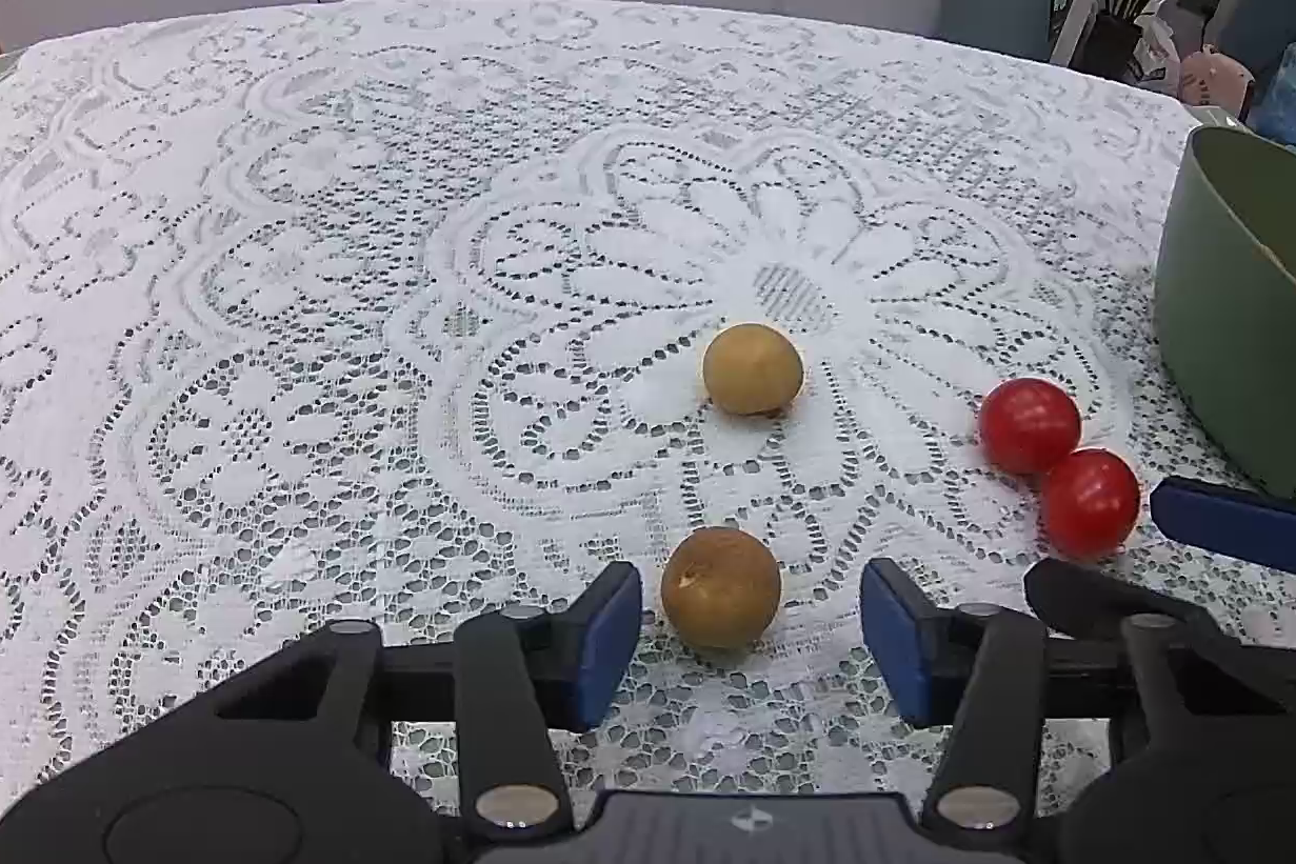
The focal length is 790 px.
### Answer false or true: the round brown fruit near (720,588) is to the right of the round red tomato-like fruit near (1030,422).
False.

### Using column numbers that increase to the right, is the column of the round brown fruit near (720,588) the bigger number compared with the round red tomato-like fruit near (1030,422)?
No.

